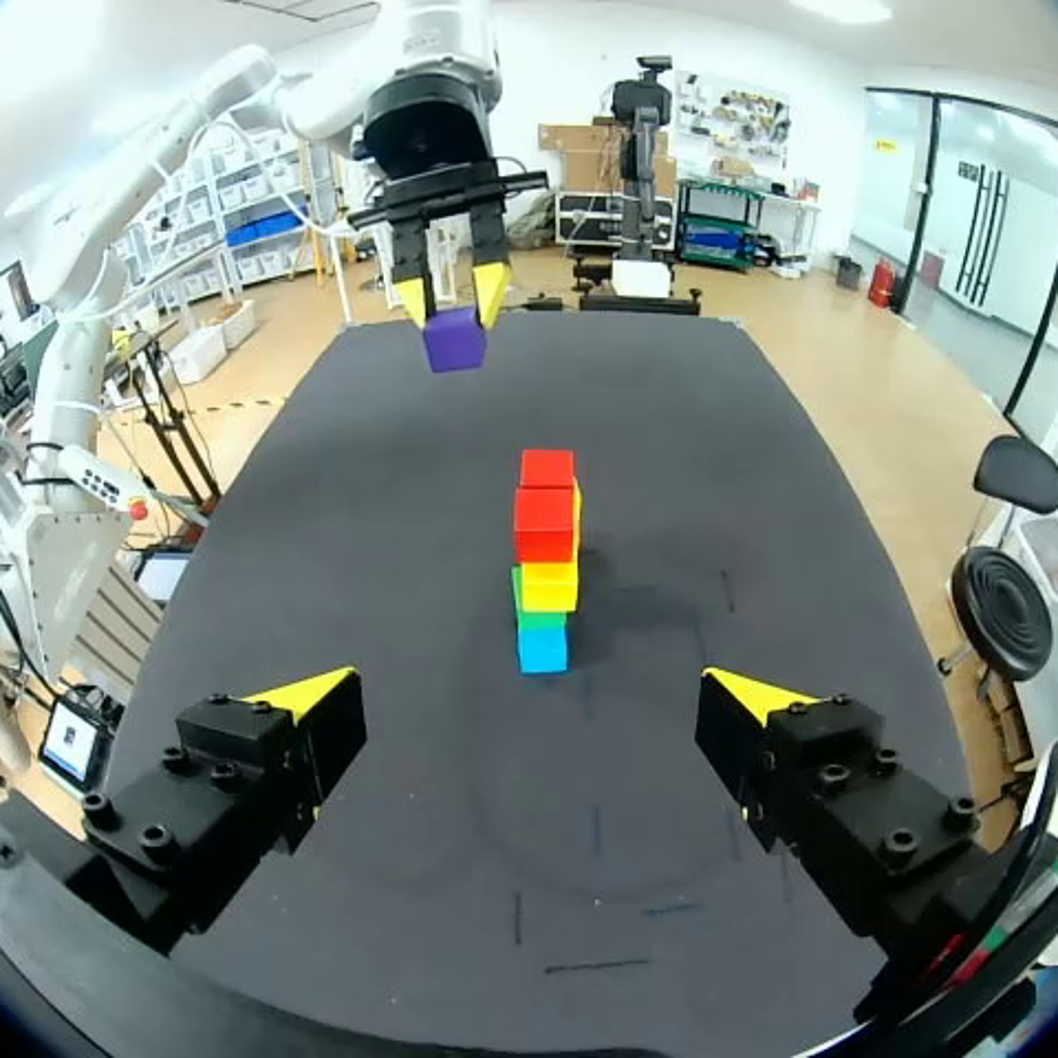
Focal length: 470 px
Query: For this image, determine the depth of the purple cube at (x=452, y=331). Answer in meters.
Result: 0.250 m
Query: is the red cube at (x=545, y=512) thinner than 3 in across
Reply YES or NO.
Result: YES
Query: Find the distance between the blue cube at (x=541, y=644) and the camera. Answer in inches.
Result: 11.4 in
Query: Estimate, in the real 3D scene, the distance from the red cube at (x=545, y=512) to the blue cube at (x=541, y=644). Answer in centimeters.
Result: 9.6 cm
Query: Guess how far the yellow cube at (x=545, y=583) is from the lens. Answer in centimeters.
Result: 25.4 cm
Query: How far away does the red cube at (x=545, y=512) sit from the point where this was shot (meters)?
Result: 0.242 m
